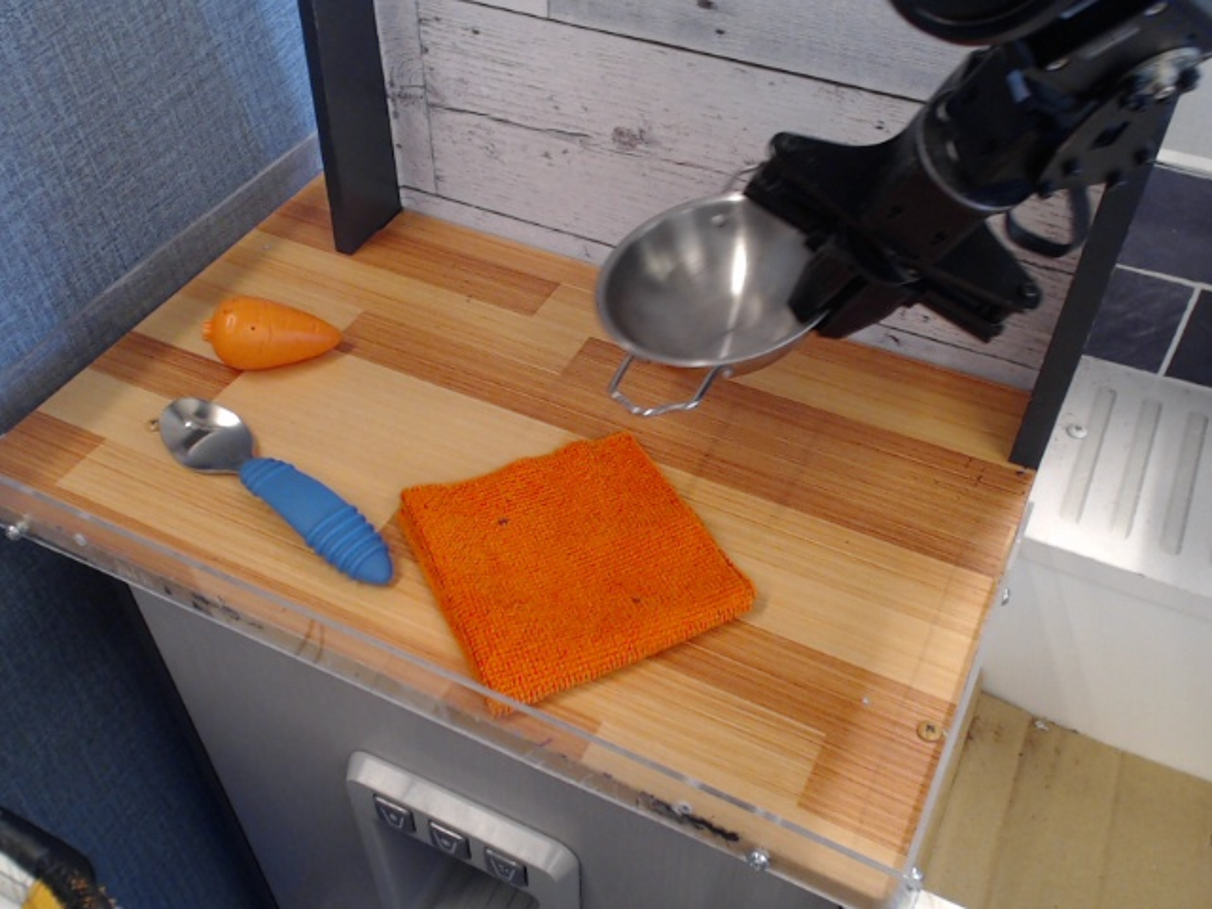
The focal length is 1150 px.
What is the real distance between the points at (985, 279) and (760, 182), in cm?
8.1
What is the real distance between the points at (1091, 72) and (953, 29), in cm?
6.0
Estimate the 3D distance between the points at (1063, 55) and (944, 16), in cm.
4.7
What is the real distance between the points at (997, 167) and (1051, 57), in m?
0.066
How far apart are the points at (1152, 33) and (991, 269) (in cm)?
13.2
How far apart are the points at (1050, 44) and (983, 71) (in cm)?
6.2
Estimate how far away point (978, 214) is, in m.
0.335
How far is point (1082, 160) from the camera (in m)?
0.307
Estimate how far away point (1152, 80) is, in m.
0.270
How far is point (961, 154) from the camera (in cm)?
33.0
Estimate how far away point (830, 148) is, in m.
0.379
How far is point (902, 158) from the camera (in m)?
0.364
